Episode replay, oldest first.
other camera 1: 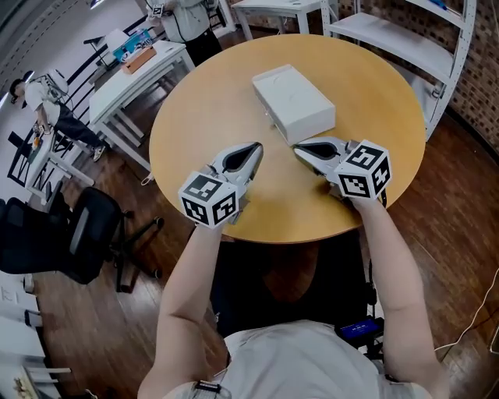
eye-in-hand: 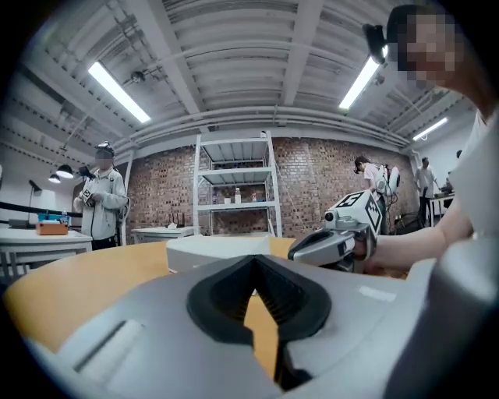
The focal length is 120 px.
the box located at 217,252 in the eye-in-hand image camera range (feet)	0.7
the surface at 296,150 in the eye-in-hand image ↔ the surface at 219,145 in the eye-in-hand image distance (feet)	4.6
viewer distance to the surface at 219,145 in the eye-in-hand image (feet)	4.9
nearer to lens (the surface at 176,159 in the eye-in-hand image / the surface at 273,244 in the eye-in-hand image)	surface at 273,244 in the eye-in-hand image
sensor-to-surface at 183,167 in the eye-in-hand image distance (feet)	6.8
